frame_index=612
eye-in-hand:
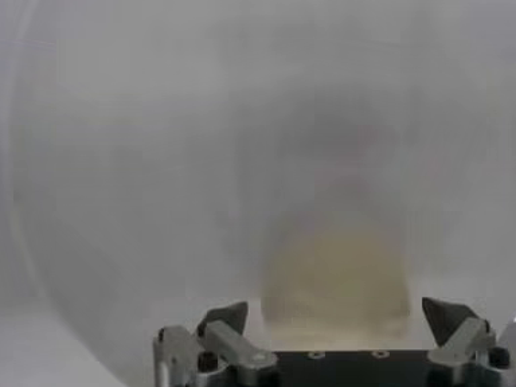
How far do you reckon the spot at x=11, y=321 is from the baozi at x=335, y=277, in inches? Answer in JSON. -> {"answer_in": 6.5}
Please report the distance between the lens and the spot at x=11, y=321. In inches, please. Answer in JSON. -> {"answer_in": 9.2}
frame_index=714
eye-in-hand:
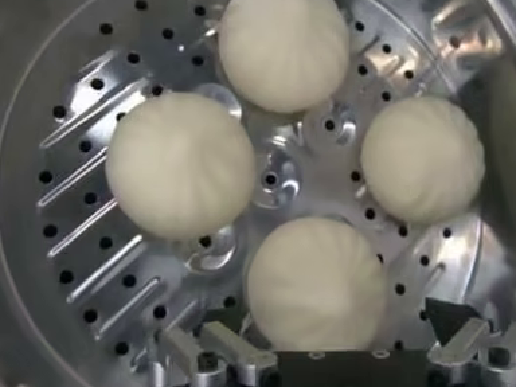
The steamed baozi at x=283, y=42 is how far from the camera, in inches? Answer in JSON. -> {"answer_in": 9.0}
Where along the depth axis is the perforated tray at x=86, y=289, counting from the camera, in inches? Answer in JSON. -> {"answer_in": 9.3}
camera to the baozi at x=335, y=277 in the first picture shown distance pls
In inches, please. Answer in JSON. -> {"answer_in": 9.5}
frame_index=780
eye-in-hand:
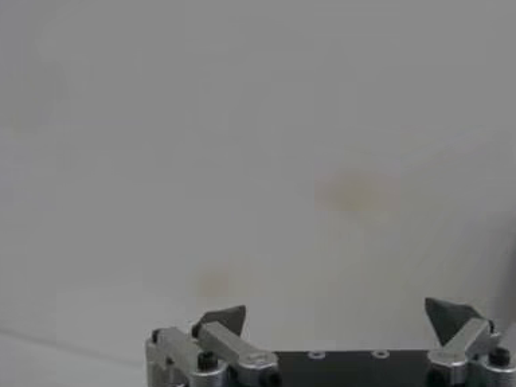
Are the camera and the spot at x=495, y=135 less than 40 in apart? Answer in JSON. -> {"answer": true}
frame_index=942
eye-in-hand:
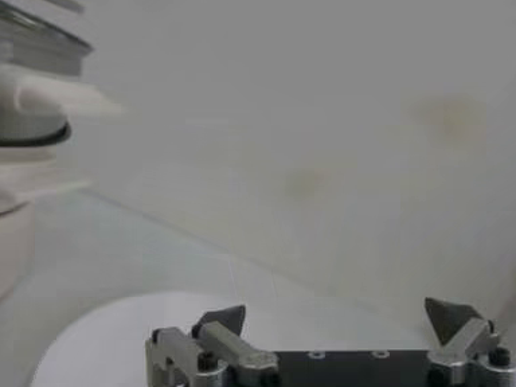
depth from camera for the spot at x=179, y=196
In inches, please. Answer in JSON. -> {"answer_in": 26.8}
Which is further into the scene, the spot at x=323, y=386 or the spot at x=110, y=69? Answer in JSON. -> {"answer": "spot at x=110, y=69"}
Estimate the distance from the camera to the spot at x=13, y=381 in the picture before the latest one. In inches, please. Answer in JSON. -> {"answer_in": 21.6}
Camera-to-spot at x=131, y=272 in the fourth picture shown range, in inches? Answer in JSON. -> {"answer_in": 20.4}
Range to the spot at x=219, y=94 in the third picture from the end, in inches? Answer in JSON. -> {"answer_in": 10.5}
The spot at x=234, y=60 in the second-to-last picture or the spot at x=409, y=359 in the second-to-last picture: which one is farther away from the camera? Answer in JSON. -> {"answer": "spot at x=234, y=60 in the second-to-last picture"}
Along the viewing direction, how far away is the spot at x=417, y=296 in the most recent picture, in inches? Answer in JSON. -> {"answer_in": 26.6}
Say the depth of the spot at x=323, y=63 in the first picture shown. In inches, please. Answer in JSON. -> {"answer_in": 9.6}
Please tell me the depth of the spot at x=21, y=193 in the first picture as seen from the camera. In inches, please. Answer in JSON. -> {"answer_in": 8.5}
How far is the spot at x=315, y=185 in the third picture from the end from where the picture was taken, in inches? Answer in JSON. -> {"answer_in": 10.3}
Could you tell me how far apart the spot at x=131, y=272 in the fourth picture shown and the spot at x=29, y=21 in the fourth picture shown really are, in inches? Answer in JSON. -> {"answer_in": 10.5}
